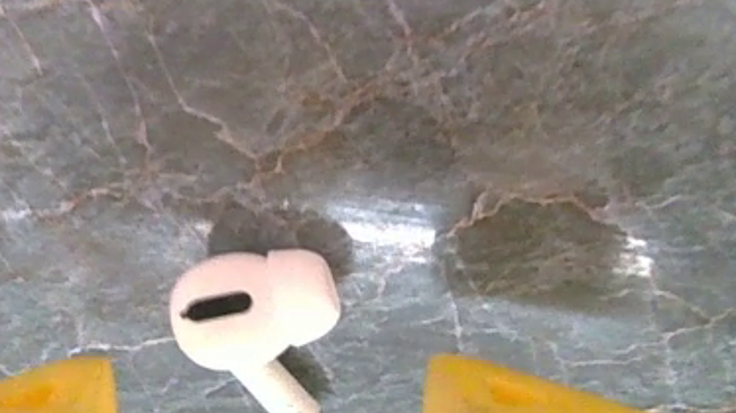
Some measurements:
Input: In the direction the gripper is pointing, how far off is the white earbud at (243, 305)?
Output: 1.2 cm.
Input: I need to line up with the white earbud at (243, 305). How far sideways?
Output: Left 0.3 cm.
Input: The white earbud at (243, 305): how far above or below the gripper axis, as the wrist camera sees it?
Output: Up 0.3 cm.
